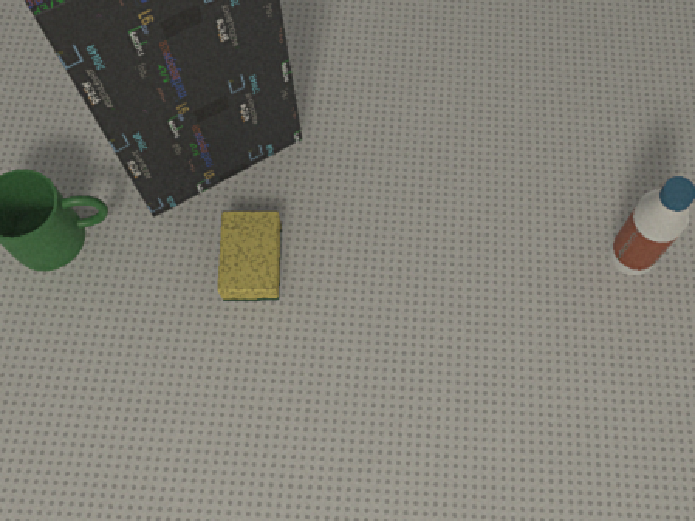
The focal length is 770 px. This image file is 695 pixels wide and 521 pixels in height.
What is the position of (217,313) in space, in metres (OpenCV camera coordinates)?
(-0.135, 0.055, 0.813)

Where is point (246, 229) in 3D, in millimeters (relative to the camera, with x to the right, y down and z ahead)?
(-104, -32, 817)

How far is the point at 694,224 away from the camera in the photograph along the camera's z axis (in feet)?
2.741

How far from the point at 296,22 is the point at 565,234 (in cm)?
41.7

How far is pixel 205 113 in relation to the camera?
29.99 inches

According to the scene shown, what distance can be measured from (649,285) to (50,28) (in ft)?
2.016

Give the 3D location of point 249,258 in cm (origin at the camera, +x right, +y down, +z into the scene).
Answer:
(-10.0, -0.1, 80.3)

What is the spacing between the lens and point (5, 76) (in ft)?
3.086

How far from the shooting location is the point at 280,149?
0.886 m

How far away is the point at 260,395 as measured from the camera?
2.547 feet

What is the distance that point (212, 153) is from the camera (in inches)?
32.36

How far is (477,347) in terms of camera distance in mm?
788

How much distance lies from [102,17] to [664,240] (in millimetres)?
532

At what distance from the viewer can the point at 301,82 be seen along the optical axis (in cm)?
92.6

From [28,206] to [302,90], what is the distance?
32.8 cm

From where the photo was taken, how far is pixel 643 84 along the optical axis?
911 mm
